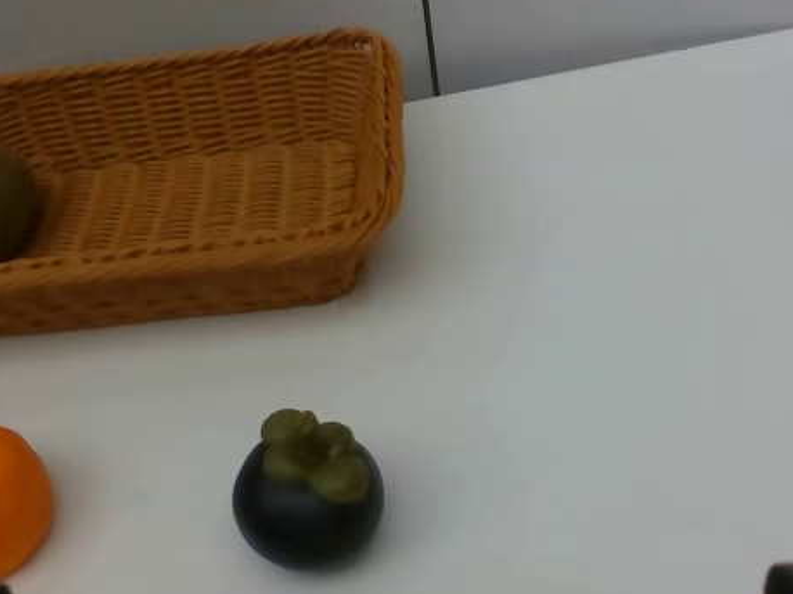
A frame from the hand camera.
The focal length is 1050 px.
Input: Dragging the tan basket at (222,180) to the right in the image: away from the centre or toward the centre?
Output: toward the centre
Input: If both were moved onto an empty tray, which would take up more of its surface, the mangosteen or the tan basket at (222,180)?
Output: the tan basket
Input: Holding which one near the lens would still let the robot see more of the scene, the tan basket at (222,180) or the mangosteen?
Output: the mangosteen
